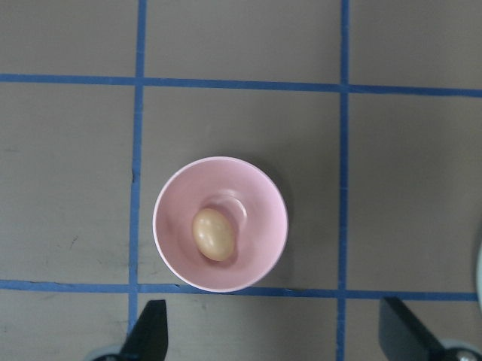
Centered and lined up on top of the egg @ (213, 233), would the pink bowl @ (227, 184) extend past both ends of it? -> yes
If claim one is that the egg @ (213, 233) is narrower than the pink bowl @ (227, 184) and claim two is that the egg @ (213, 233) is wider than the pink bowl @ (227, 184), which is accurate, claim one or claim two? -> claim one
